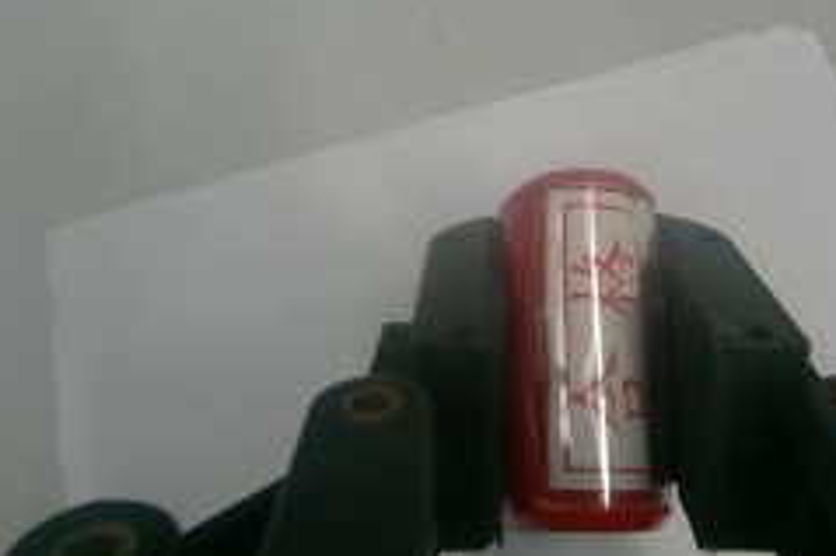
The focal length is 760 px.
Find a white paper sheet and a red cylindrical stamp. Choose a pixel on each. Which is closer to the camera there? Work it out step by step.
White paper sheet: at (232, 284), depth ~ 13.4 cm
Red cylindrical stamp: at (575, 218), depth ~ 9.4 cm
Depths: 9.4 < 13.4
Closer: red cylindrical stamp
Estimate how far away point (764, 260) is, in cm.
13.6
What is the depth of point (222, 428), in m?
0.13
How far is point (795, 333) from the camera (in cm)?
7.6
